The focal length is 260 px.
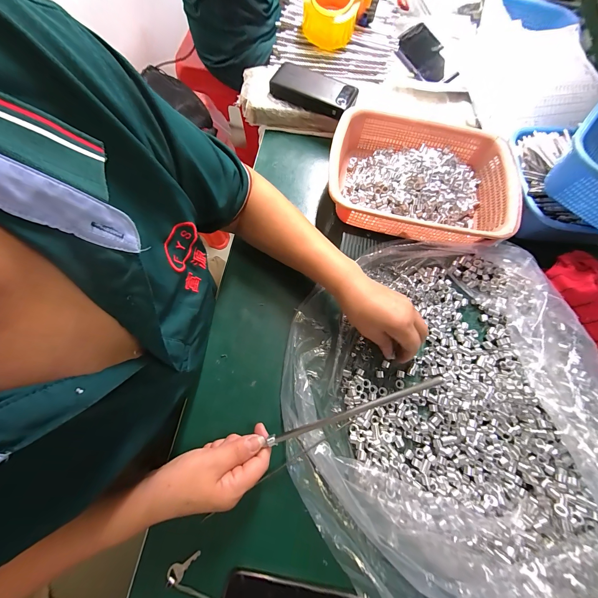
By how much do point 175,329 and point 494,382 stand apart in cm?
42.1

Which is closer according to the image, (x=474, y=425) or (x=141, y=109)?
(x=141, y=109)

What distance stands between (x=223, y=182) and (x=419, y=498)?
0.43 meters

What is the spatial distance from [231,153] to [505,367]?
473 mm

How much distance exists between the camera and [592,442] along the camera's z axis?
1.090ft

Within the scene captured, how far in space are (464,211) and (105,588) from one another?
1469 mm

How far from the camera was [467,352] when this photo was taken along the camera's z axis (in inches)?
15.25

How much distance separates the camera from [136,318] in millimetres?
189

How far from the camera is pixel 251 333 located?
38.4 cm

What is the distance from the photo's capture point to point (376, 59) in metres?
0.53

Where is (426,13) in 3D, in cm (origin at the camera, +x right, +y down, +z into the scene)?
(31.8, -70.9, 65.2)

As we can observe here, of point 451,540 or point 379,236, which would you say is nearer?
point 451,540

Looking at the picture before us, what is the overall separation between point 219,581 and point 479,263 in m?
0.56

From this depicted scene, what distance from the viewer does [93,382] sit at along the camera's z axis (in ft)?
0.58

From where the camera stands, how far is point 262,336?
0.38 metres

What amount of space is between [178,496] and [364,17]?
32.68 inches

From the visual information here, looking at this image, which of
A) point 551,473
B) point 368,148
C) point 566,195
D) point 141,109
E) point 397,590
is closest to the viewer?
point 141,109

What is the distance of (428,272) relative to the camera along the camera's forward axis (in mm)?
425

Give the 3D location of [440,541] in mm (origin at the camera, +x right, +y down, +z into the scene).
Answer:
(159, 271, 293)

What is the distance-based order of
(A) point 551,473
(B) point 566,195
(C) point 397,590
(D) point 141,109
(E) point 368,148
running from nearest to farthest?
(D) point 141,109 < (C) point 397,590 < (A) point 551,473 < (B) point 566,195 < (E) point 368,148

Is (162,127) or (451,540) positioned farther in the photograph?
(451,540)

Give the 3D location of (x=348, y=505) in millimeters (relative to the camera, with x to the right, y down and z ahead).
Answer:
(57, 241, 307)

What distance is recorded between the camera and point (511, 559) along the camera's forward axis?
278 millimetres
